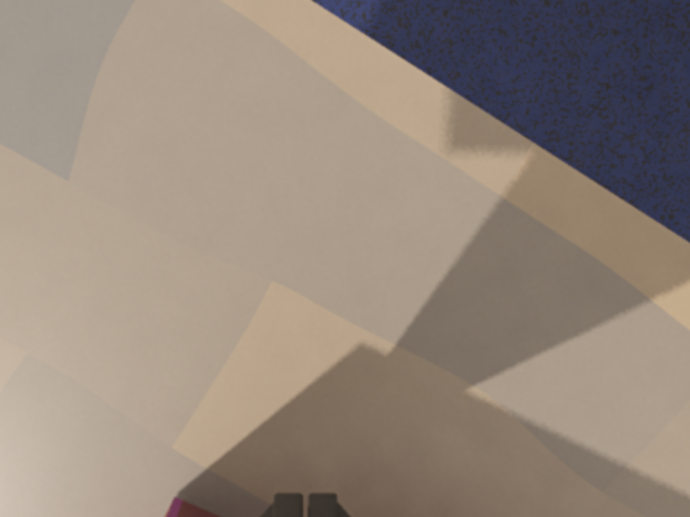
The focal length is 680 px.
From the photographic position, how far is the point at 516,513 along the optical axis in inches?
5.85

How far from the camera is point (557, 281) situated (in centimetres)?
13.9

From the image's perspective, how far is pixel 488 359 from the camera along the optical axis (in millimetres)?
141

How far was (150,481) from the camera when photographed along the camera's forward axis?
14.4cm

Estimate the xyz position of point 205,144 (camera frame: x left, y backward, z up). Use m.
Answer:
(0.027, -0.130, 0.022)

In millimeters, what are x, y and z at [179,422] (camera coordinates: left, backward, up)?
(35, -141, -34)

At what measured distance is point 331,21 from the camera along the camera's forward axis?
12.7 centimetres

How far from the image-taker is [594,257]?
0.138 meters

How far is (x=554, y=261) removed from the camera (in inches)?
5.43

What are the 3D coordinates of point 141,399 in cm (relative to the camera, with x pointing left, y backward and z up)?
(4.2, -14.0, -2.9)

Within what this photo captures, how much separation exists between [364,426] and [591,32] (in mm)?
863

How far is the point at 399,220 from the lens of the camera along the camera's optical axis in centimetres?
13.5

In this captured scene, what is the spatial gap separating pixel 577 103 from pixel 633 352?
2.702 ft

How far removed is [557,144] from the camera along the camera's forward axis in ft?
2.975

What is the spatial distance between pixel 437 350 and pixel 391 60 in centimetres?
5.8
